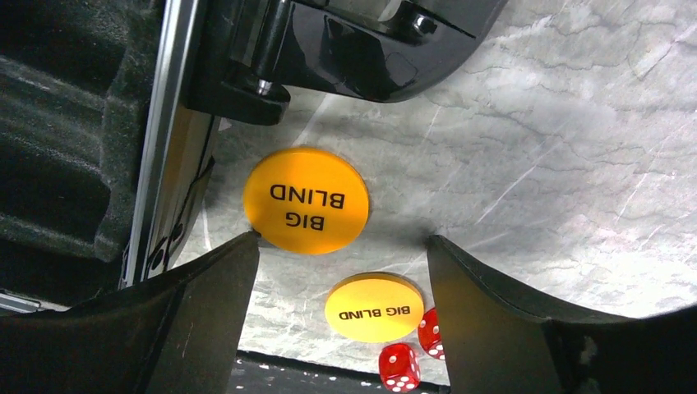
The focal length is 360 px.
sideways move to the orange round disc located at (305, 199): Left by 13 mm.
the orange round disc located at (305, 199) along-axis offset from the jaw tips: 5 mm.
